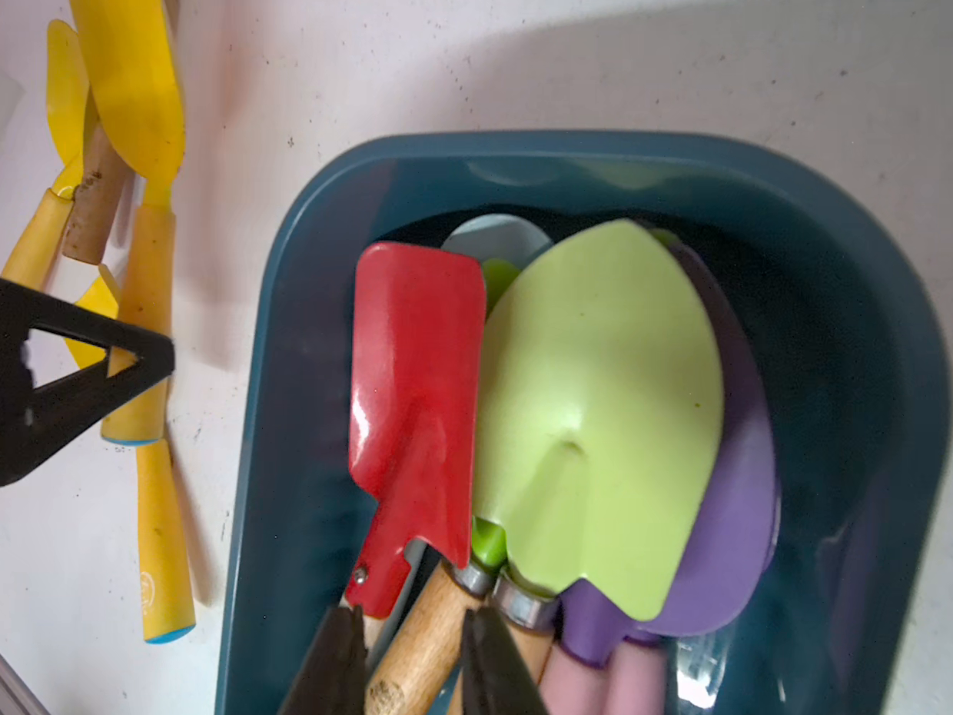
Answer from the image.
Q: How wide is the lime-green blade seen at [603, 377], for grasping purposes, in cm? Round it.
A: 7
